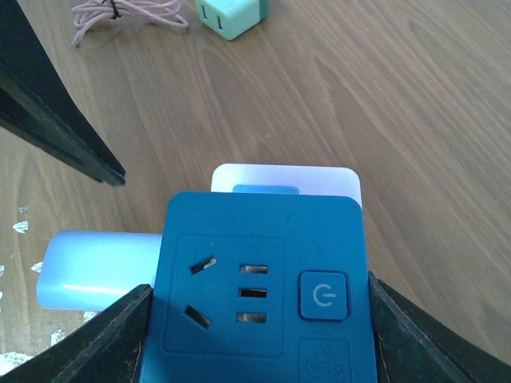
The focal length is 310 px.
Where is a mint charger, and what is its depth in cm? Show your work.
Position in the image: (232, 17)
Endpoints: (200, 20), (261, 20)
Size in the image = 261 - 200 = 61 px
Real size ≈ 4.9 cm
Distance = focal length × real size / size in the image = 310 × 4.9 / 61 = 24.9 cm
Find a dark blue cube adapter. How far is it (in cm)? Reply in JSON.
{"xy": [263, 279], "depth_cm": 8.5}
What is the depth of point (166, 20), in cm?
23.9
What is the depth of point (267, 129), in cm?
21.3
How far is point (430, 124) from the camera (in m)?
0.213
